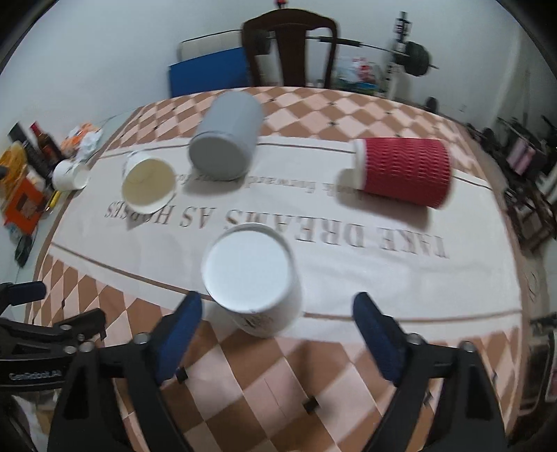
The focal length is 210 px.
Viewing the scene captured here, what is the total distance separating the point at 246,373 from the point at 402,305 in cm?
13.8

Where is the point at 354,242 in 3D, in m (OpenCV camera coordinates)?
(0.070, 0.006, 0.184)

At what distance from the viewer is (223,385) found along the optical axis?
132 mm

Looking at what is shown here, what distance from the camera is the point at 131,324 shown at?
6.15 inches

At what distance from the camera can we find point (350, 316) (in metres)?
0.153

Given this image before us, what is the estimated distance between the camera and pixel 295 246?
18.6 centimetres

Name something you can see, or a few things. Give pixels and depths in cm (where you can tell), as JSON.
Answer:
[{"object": "blue board", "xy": [209, 73], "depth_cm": 79.1}, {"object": "dark wooden chair", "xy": [289, 45]}, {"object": "white paper cup", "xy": [254, 282]}, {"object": "barbell", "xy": [414, 59]}]

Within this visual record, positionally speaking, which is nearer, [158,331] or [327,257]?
[158,331]

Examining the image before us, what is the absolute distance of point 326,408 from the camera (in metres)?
0.118

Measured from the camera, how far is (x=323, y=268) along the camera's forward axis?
175mm

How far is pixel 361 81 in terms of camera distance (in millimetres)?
1227

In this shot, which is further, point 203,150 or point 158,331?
point 203,150

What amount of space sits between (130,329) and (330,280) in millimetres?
193

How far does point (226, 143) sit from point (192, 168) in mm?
85

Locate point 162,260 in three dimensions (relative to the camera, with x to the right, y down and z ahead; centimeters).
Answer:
(-11.2, 2.4, 18.8)

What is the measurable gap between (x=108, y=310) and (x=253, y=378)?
164 millimetres

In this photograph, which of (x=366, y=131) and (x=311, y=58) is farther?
(x=311, y=58)

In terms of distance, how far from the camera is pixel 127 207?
226 millimetres
